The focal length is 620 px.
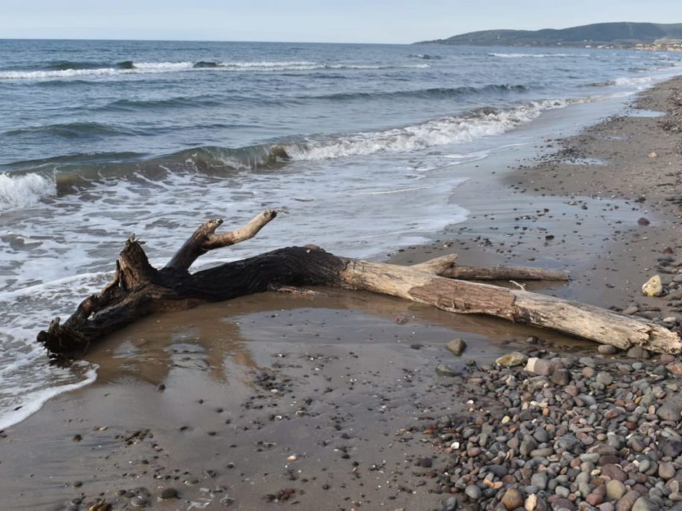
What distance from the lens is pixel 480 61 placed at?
7487 centimetres

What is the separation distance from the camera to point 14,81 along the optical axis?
107 feet

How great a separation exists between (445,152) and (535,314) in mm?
11715

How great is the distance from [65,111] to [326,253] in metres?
18.7

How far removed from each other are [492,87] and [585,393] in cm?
3494

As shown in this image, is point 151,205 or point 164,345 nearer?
point 164,345

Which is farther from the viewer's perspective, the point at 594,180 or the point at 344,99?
the point at 344,99

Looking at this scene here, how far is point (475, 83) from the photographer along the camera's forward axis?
40.0 meters

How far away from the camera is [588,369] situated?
4.46 m

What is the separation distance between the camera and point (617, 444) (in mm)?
3440

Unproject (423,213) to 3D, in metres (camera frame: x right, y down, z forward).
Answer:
(1.30, -0.66, 9.78)

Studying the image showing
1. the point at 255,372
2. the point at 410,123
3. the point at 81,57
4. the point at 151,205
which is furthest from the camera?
the point at 81,57

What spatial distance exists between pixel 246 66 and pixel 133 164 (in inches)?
1603

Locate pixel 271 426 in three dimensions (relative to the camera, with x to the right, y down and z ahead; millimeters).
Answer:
(-451, 1109, 3987)

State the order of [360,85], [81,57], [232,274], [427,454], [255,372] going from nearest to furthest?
[427,454]
[255,372]
[232,274]
[360,85]
[81,57]

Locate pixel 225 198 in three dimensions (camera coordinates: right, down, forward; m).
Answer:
(-2.12, -1.05, 11.32)

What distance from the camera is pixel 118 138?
17431 mm

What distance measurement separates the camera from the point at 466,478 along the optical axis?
3.40 meters

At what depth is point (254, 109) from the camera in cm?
2445

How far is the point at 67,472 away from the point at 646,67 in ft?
234

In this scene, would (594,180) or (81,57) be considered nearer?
(594,180)

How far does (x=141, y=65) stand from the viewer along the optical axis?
1899 inches

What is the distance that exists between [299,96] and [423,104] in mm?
5784
